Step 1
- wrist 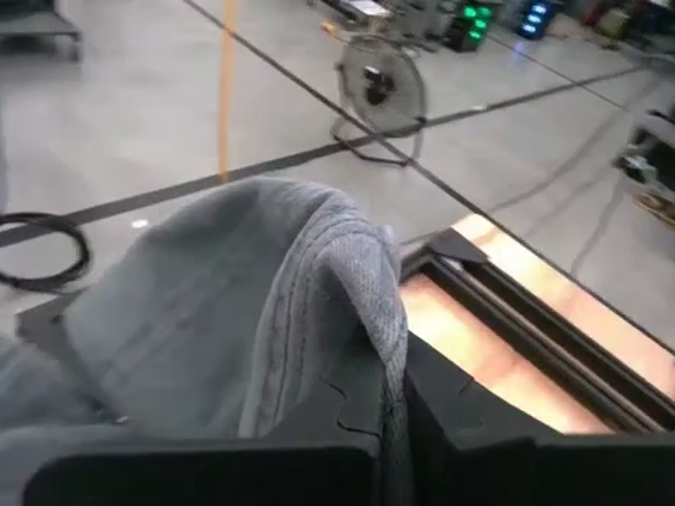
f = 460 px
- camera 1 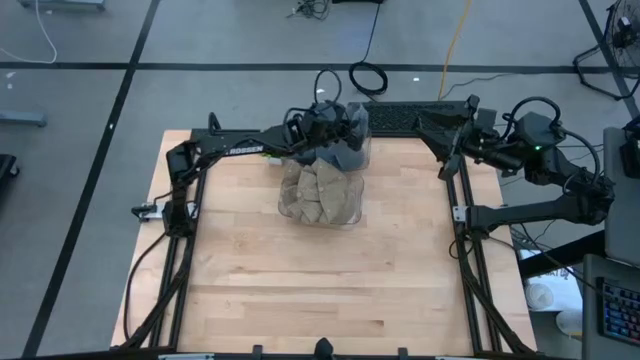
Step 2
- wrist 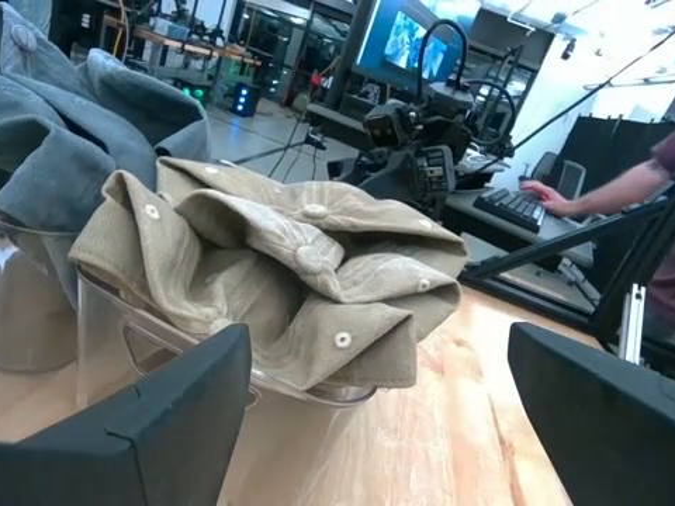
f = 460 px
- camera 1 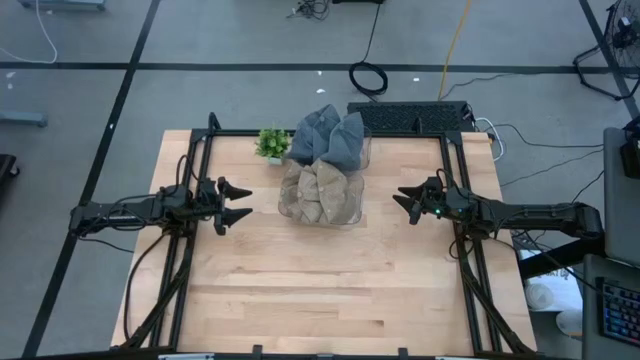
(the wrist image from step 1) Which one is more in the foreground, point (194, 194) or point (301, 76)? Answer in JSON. {"answer": "point (194, 194)"}
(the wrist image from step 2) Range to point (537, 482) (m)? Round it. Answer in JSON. {"answer_m": 0.4}
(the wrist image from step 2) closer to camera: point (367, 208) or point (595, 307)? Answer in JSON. {"answer": "point (367, 208)"}
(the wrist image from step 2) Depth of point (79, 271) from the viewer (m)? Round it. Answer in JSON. {"answer_m": 0.2}
